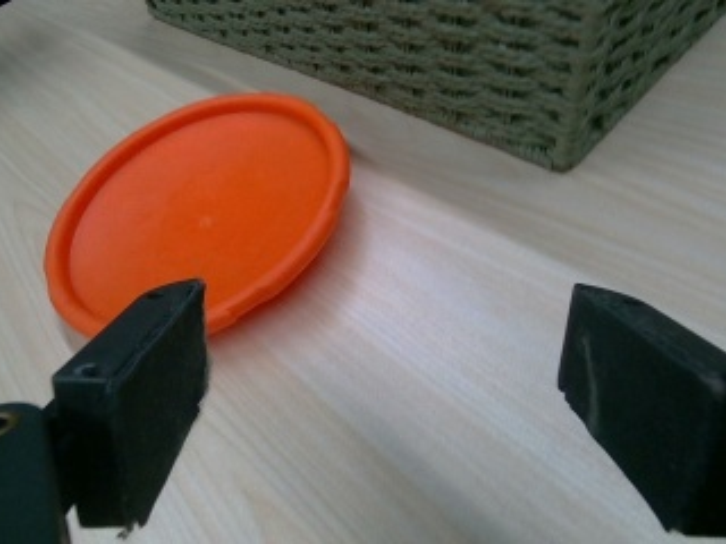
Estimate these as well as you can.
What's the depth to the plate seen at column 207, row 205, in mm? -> 241 mm
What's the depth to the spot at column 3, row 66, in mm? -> 413 mm
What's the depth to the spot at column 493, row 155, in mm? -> 236 mm
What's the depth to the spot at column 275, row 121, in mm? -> 254 mm
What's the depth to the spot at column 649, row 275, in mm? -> 184 mm
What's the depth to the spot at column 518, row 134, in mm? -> 222 mm
